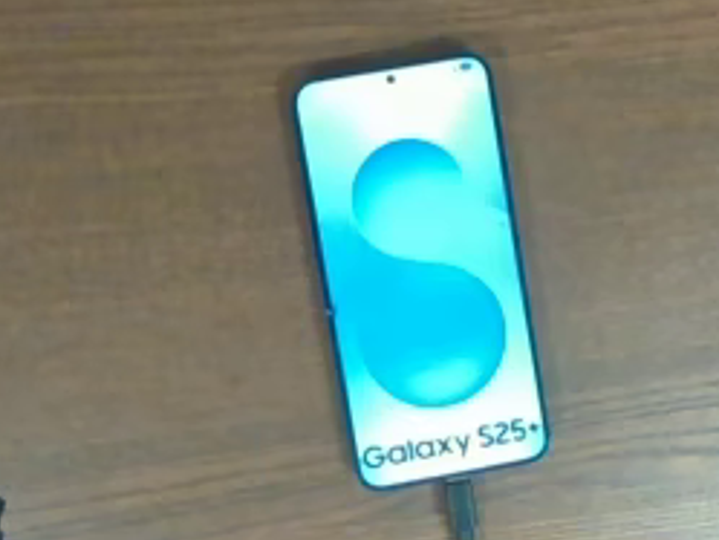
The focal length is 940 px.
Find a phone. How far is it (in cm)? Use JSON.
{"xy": [397, 125], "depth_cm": 35.2}
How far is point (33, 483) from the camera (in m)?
0.353
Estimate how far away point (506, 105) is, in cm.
36.6
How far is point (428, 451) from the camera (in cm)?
35.9
